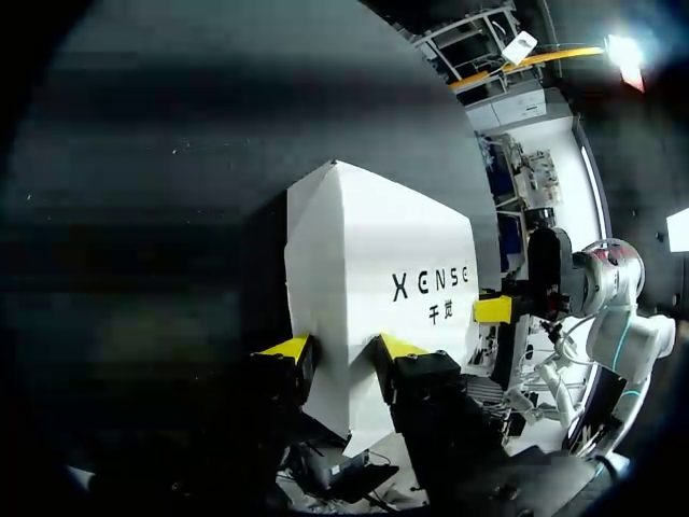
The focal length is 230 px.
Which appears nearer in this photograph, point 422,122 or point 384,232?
point 384,232

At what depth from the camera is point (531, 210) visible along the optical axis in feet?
10.08

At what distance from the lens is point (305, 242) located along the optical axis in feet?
0.37

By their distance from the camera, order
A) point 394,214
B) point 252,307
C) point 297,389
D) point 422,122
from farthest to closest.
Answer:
point 422,122
point 394,214
point 252,307
point 297,389

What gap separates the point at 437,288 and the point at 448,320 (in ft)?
0.11

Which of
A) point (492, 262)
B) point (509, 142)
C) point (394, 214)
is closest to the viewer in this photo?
point (394, 214)

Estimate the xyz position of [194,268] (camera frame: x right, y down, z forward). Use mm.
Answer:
(-72, 7, 90)

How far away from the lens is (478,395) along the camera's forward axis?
1372mm

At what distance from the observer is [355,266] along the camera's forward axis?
0.11 meters

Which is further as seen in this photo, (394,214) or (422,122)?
(422,122)

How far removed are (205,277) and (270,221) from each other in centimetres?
4.7

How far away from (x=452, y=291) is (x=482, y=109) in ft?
14.06

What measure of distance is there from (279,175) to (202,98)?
73mm

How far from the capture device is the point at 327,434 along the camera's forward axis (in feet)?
0.42

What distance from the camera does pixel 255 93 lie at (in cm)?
11.6

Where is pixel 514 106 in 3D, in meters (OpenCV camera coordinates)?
(2.903, -2.546, 2.492)

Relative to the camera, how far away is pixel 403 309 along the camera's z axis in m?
0.13

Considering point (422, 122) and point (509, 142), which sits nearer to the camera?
point (422, 122)

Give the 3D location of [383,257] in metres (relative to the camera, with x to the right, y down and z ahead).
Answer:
(0.020, 0.003, 0.120)

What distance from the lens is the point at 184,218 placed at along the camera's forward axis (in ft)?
0.29

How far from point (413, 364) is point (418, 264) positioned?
76mm

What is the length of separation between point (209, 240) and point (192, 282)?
2.2 cm

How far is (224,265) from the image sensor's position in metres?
0.10
